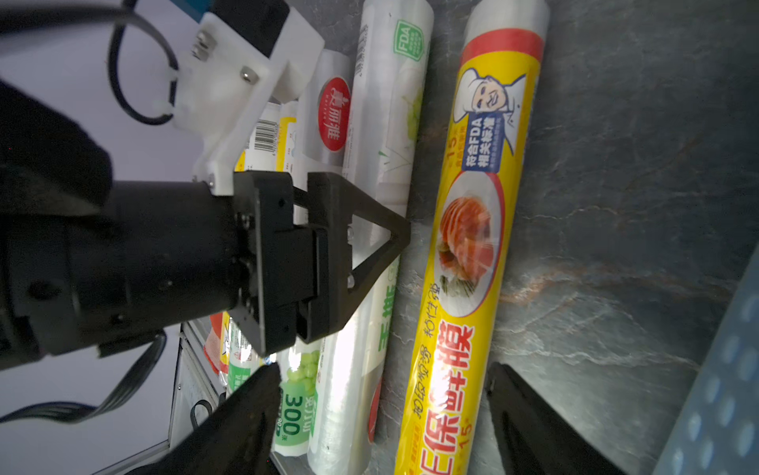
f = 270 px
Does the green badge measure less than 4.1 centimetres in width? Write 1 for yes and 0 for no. 1
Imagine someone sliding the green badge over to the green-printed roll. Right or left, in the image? Left.
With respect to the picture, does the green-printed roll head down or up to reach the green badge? Up.
